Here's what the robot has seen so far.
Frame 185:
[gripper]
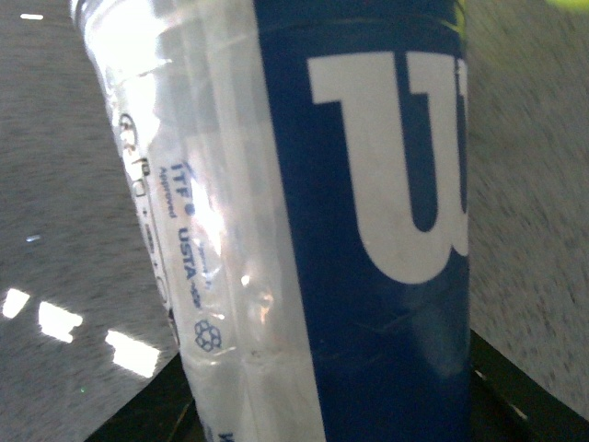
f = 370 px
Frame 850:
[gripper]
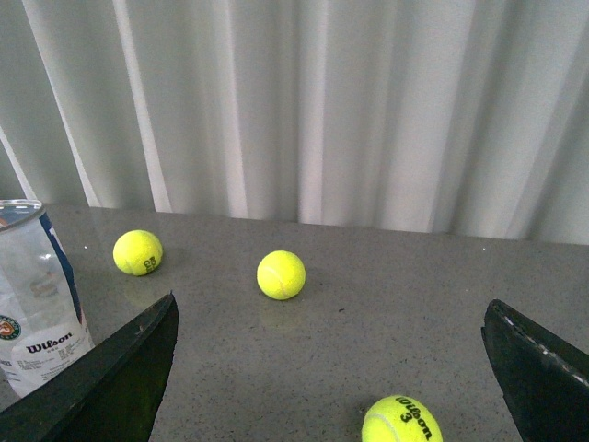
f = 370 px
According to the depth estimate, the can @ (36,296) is twenty-nine centimetres from the camera.
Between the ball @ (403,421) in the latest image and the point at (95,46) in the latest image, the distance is seventy centimetres.
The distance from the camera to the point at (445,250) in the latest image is sixty-five centimetres.
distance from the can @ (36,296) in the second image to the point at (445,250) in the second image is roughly fifty-nine centimetres
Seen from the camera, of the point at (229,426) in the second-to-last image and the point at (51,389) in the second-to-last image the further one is the point at (51,389) in the second-to-last image.
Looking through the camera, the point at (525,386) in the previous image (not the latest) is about seven centimetres away.
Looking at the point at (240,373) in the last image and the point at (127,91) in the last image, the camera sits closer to the point at (240,373) in the last image.
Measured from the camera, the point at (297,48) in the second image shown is fifty-eight centimetres away.
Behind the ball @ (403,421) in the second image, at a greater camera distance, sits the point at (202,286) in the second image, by twenty-five centimetres.
